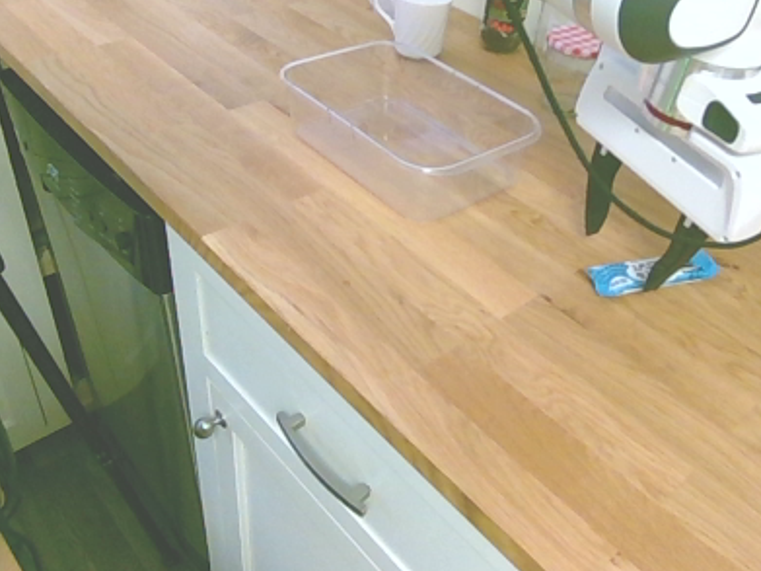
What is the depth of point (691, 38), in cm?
47.0
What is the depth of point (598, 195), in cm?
69.9
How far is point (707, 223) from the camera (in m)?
0.584
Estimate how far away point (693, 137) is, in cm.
56.5
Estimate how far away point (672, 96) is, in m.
0.559
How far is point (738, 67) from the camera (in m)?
0.538
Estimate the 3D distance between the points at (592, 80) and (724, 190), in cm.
16.2
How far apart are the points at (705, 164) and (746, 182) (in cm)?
4.5
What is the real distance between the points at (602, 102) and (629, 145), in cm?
4.7
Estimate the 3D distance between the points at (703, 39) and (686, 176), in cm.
14.3
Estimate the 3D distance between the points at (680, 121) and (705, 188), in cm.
5.4
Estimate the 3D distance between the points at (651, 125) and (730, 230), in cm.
11.1
